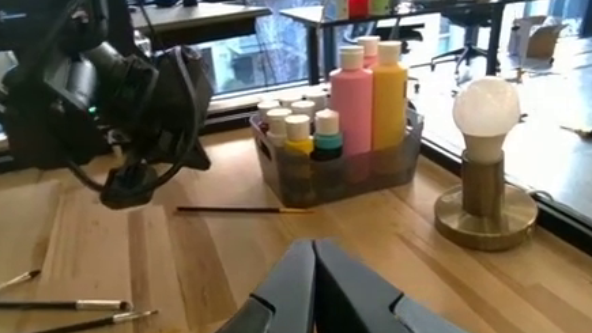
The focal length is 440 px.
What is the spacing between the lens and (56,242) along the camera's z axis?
18.99 inches

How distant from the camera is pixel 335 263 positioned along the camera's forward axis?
8.9cm

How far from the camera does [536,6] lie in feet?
13.285

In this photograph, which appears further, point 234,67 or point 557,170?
point 234,67

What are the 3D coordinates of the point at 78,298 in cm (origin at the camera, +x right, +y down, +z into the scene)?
(-20.2, 12.2, 39.5)

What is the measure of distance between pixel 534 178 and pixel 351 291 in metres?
2.483

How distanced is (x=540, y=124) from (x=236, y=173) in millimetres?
2824

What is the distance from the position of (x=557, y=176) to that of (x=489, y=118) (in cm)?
217.7

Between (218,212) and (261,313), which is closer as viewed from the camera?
(261,313)

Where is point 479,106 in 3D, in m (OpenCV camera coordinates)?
(0.161, -0.052, 0.396)

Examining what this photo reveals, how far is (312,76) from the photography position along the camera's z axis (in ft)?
9.006

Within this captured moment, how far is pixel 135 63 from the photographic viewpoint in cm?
37.5

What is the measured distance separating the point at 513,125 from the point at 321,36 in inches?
90.35

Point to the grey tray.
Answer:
[404,159]

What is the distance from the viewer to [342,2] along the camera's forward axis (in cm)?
233.2

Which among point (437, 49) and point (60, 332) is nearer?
point (60, 332)

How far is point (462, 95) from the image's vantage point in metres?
0.407

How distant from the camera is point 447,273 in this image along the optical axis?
403mm
